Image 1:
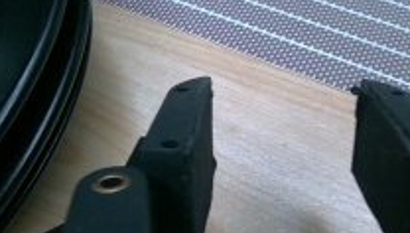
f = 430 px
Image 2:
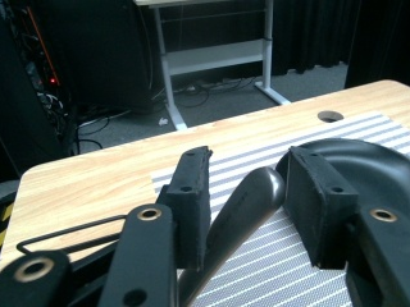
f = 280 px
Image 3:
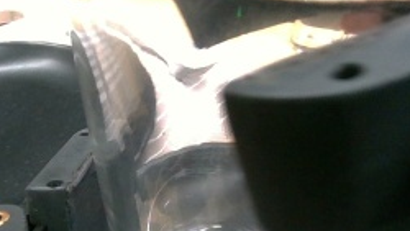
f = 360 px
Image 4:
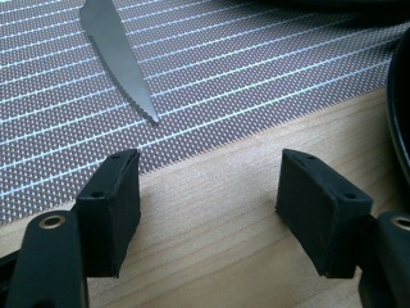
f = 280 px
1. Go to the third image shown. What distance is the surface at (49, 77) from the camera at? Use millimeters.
~304 mm
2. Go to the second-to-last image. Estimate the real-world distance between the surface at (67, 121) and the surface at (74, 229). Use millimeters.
~209 mm
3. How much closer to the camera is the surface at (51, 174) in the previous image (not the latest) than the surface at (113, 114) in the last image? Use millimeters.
52 mm
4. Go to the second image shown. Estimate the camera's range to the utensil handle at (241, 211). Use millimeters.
~79 mm
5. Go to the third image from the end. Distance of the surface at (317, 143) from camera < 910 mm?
Yes
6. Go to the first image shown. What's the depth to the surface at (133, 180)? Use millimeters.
~71 mm
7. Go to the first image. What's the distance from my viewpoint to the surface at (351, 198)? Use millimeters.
~125 mm
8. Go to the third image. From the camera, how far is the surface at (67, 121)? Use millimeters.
~266 mm
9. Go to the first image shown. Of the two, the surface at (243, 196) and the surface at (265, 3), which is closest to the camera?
The surface at (243, 196)
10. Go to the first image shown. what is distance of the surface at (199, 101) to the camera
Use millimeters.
~93 mm
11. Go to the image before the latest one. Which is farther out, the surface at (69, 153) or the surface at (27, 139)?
The surface at (27, 139)
